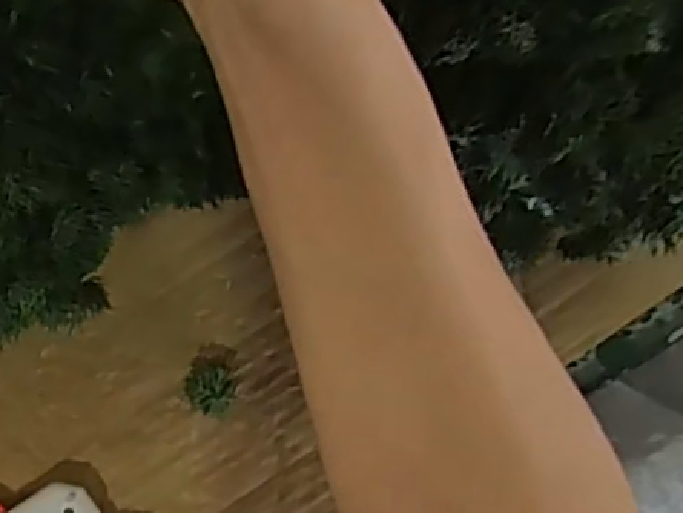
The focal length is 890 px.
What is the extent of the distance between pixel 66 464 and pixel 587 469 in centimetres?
26.4

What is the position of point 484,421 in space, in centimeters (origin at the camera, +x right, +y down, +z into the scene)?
(3.7, 4.5, 24.8)

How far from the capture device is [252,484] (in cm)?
43.8

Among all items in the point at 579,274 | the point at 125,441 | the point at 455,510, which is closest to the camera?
the point at 455,510

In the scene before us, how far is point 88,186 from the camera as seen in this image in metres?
0.307

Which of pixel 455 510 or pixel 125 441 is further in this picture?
pixel 125 441

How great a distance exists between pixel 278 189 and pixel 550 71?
0.107 metres

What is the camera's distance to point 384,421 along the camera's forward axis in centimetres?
25.7

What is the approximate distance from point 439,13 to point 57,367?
0.263 metres

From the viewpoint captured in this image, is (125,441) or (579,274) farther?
(579,274)

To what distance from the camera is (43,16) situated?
27.8 cm

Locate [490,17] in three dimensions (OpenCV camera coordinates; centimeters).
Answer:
(4.4, -7.4, 30.2)

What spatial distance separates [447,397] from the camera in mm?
248

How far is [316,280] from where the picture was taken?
260 millimetres

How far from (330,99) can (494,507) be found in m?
0.121

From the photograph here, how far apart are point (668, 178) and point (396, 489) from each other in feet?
0.443

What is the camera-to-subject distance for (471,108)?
0.308 meters

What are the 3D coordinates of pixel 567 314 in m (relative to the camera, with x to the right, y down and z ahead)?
(0.117, 0.032, 0.506)

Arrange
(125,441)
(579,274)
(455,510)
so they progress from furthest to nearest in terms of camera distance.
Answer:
(579,274) > (125,441) > (455,510)

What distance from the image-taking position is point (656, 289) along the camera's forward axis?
0.515m

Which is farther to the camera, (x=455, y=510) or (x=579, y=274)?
(x=579, y=274)

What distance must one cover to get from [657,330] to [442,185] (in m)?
0.307

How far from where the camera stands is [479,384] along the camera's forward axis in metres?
0.247
